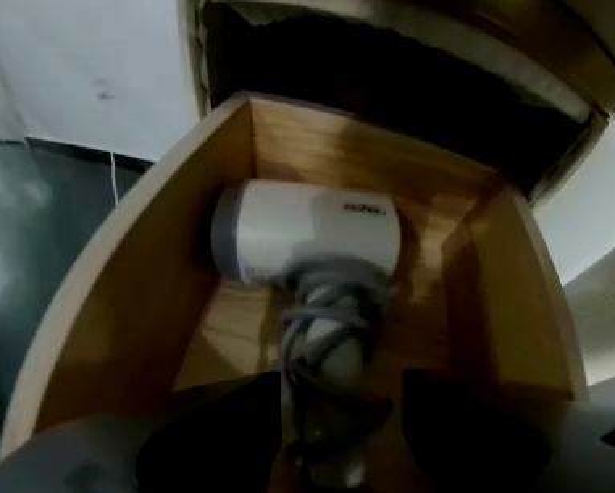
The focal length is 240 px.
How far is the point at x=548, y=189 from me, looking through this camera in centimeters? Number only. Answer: 11.9
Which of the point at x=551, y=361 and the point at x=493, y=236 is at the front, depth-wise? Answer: point at x=551, y=361
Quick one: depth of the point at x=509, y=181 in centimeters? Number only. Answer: 13.8
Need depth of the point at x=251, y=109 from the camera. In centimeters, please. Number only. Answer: 16.2
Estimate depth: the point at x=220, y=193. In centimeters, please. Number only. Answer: 15.7
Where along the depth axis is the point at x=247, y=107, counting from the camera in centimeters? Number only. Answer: 15.8
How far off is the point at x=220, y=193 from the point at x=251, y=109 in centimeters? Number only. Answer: 6.5
